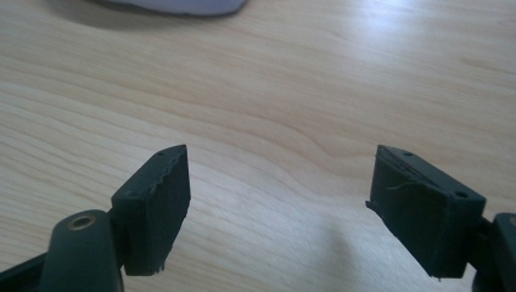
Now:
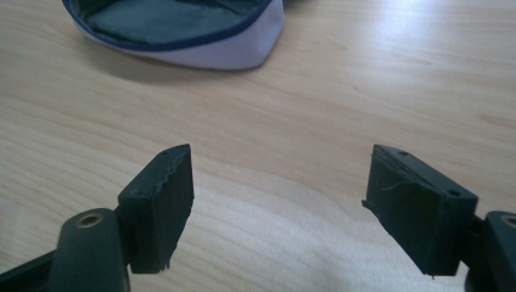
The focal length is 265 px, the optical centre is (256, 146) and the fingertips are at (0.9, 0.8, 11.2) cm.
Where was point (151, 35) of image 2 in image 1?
out of view
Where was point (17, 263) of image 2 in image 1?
out of view
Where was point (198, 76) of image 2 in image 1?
[170, 22]
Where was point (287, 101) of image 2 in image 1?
[264, 46]
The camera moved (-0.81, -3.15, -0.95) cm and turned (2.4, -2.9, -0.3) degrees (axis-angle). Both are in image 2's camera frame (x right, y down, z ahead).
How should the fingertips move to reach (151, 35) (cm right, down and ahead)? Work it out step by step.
In image 1: out of view, so can't triangulate
Estimated depth: about 26.2 cm
Right of the camera: about -10.5 cm
Down from the camera: about -11.1 cm
From the fingertips = (right, down, depth) - fingertips = (-10.5, -11.1, 26.2) - (0.9, 0.8, 11.2) = (-11.4, -11.9, 15.0) cm
Between the fingers? no
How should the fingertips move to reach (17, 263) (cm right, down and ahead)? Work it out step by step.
In image 1: out of view, so can't triangulate
Estimated depth: about 15.2 cm
Right of the camera = (x - centre x) * depth / focal length = (17 - 256) * 15.2 / 265 = -13.7 cm
Down from the camera = (y - centre y) * depth / focal length = (263 - 146) * 15.2 / 265 = 6.7 cm
From the fingertips = (right, down, depth) - fingertips = (-13.7, 6.7, 15.2) - (0.9, 0.8, 11.2) = (-14.6, 5.9, 4.0) cm
Between the fingers? no
